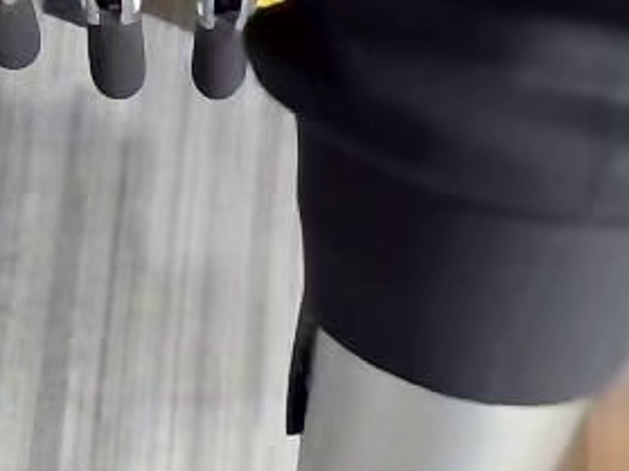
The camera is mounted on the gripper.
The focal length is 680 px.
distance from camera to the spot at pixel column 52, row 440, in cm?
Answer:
~65.0 cm.
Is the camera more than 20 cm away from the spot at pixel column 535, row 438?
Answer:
No.
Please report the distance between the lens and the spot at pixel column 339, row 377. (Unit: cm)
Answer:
~8.6 cm.
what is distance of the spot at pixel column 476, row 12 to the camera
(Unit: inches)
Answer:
~2.1 in.
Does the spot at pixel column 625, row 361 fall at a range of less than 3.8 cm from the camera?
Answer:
No.
